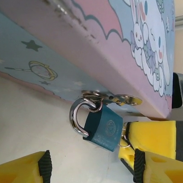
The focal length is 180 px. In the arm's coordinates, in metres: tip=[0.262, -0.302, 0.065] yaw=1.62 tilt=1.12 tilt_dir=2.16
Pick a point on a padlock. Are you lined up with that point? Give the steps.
Padlock: at (102, 127)
Going straight down, the gripper lands at: (28, 148)
Error right in the image ≈ 0.016 m
Error up in the image ≈ 0.014 m
Image right, in the arm's axes = (cos(yaw), sin(yaw)) = (cos(1.62), sin(1.62)) = (-0.049, 0.999)
Image up, in the arm's axes = (-sin(yaw), cos(yaw)) = (-0.999, -0.049)
Move = error right * image right + error up * image up = 0.016 * (-0.049, 0.999) + 0.014 * (-0.999, -0.049) = (-0.015, 0.015) m
Target = tip + move = (0.262, -0.302) + (-0.015, 0.015) = (0.247, -0.287) m
Length of the move = sqrt((-0.015)^2 + 0.015^2) = 0.021 m
Lined up (within 0.02 m)? 0.021 >= 0.02, so no
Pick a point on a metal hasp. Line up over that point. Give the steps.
Metal hasp: at (112, 98)
Going straight down, the gripper lands at: (28, 148)
Error right in the image ≈ 0.014 m
Error up in the image ≈ 0.032 m
Image right, in the arm's axes = (cos(yaw), sin(yaw)) = (cos(1.62), sin(1.62)) = (-0.049, 0.999)
Image up, in the arm's axes = (-sin(yaw), cos(yaw)) = (-0.999, -0.049)
Move = error right * image right + error up * image up = 0.014 * (-0.049, 0.999) + 0.032 * (-0.999, -0.049) = (-0.033, 0.012) m
Target = tip + move = (0.262, -0.302) + (-0.033, 0.012) = (0.229, -0.290) m
Length of the move = sqrt((-0.033)^2 + 0.012^2) = 0.035 m
Already lined up (within 0.02 m)? 0.035 >= 0.02, so no
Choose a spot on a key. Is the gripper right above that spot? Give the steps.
Key: at (125, 137)
Going straight down, the gripper lands at: (28, 148)
Error right in the image ≈ 0.050 m
Error up in the image ≈ 0.003 m
Image right, in the arm's axes = (cos(yaw), sin(yaw)) = (cos(1.62), sin(1.62)) = (-0.049, 0.999)
Image up, in the arm's axes = (-sin(yaw), cos(yaw)) = (-0.999, -0.049)
Move = error right * image right + error up * image up = 0.050 * (-0.049, 0.999) + 0.003 * (-0.999, -0.049) = (-0.005, 0.050) m
Target = tip + move = (0.262, -0.302) + (-0.005, 0.050) = (0.257, -0.252) m
Length of the move = sqrt((-0.005)^2 + 0.050^2) = 0.050 m
Lined up (within 0.02 m)? 0.050 >= 0.02, so no
